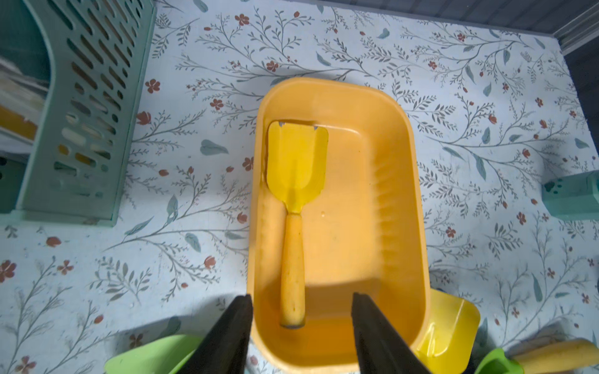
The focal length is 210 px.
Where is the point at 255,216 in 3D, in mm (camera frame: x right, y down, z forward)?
(-36, 23, 175)

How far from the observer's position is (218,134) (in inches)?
9.78

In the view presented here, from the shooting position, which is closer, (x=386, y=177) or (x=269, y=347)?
(x=269, y=347)

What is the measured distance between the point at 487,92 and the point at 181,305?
517 mm

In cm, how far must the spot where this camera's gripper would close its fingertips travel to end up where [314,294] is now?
14.7

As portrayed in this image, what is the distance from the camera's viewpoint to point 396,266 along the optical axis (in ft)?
0.745

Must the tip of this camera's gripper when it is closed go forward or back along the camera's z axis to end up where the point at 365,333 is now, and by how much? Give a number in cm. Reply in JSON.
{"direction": "back", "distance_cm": 1.8}

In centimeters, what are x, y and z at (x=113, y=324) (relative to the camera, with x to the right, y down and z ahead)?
(-17.2, 12.0, 19.4)

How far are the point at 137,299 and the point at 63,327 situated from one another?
6.0 cm

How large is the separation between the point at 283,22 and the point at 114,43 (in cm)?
20.6

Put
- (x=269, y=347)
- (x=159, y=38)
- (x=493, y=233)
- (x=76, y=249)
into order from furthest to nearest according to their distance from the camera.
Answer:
1. (x=493, y=233)
2. (x=159, y=38)
3. (x=76, y=249)
4. (x=269, y=347)

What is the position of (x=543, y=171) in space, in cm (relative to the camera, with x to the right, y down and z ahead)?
(39.0, -2.3, 33.2)

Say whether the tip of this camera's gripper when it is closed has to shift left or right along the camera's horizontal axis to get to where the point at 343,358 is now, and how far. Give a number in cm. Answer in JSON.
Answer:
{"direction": "right", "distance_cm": 3.7}

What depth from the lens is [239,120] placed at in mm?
257

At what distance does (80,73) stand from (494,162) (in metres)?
0.495

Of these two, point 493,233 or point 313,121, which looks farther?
point 493,233

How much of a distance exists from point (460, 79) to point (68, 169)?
0.498 m

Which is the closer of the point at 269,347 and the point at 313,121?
the point at 269,347

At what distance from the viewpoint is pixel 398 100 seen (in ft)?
1.012

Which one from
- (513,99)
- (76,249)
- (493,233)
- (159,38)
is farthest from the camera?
(513,99)

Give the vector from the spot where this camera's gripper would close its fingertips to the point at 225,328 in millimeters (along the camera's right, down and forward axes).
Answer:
(-25, -5, -23)

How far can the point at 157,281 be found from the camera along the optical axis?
0.679ft

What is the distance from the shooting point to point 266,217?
23.9cm

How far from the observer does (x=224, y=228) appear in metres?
0.229

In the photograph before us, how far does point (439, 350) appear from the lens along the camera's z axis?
237 millimetres

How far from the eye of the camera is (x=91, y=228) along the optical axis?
0.205 m

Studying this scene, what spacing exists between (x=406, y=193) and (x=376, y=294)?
11.3 cm
